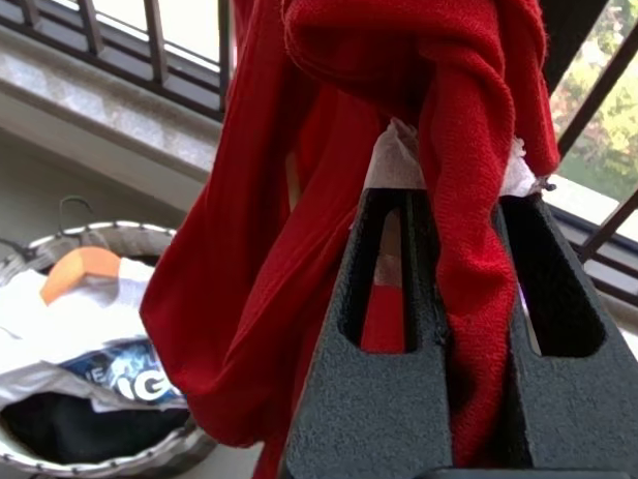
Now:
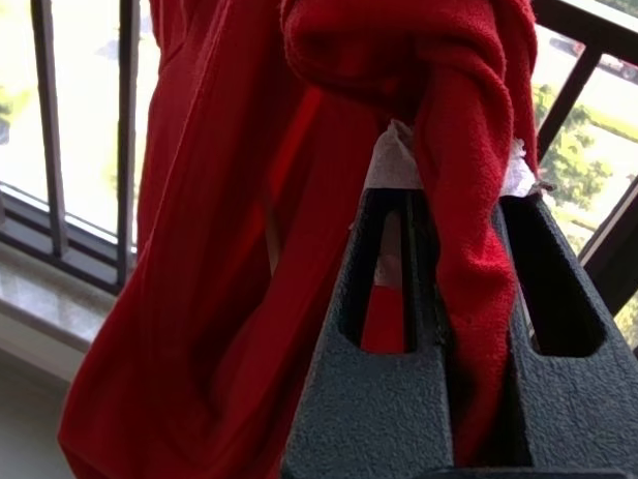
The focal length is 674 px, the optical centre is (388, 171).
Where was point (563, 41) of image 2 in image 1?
out of view
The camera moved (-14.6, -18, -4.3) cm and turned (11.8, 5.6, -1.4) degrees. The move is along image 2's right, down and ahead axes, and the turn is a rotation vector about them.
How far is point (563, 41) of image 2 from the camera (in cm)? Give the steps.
In image 1: out of view, so can't triangulate
Estimated depth ~ 68.5 cm
